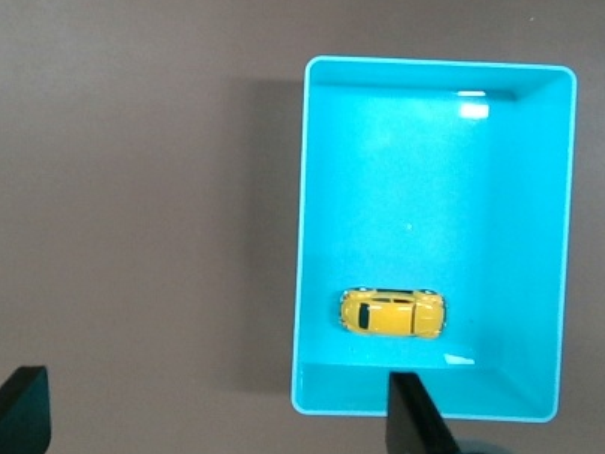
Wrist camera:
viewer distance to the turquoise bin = 60.7 centimeters.
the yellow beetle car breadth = 4.3 centimeters.
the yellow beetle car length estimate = 10.7 centimeters.
